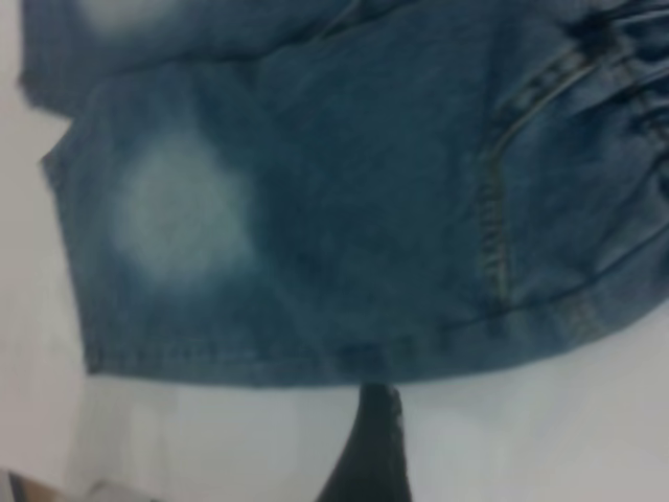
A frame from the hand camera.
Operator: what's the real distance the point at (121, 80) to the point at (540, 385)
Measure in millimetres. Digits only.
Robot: 328
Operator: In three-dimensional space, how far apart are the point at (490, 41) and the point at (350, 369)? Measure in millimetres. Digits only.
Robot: 181
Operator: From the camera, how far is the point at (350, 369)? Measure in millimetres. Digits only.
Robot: 349
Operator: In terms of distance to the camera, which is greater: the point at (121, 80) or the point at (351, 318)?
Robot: point at (121, 80)
